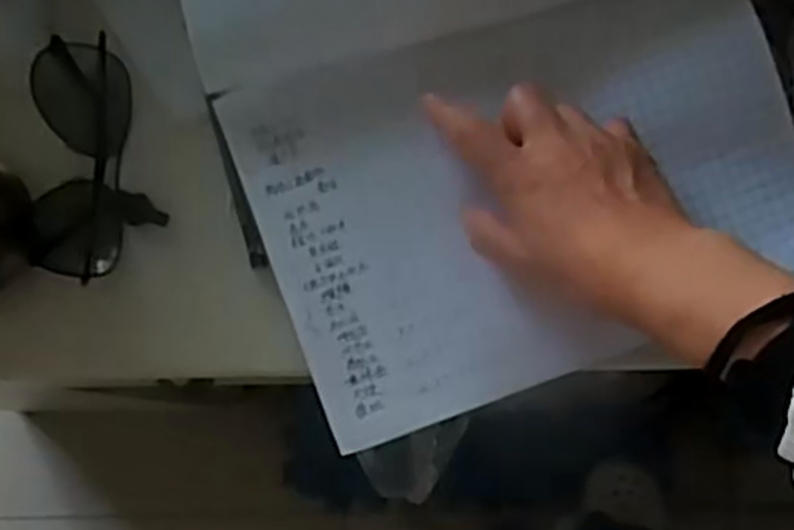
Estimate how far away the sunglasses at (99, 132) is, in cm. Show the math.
Opposite edges: (100, 30), (102, 276)
Real size ≈ 13.6 cm
Apparent size = √((102 - 100)² + (276 - 30)²) = 246 px
Focal length ≈ 910 px
Depth = focal length · real size / apparent size = 910 · 13.6 / 246 = 50.3 cm
